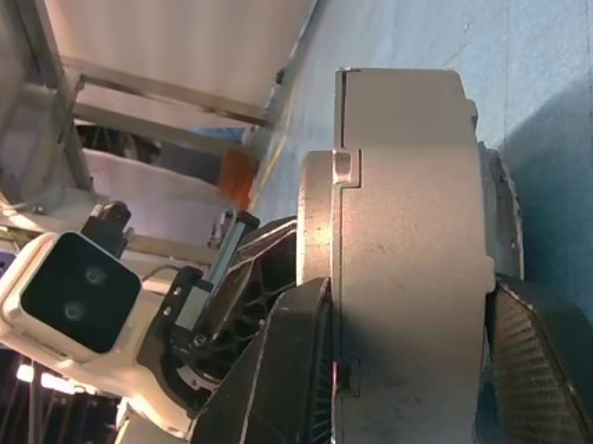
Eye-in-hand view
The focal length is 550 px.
Which is the closer of the two, the closed motor housing at column 402, row 302 or point column 146, row 6?
The closed motor housing at column 402, row 302
Distance between the closed motor housing at column 402, row 302 and point column 480, row 332 please
1.4 centimeters
If I'm looking through this camera, how far away is point column 480, row 332?
8.8 centimeters
Distance of point column 74, row 7 from the lens?
86.4 centimeters
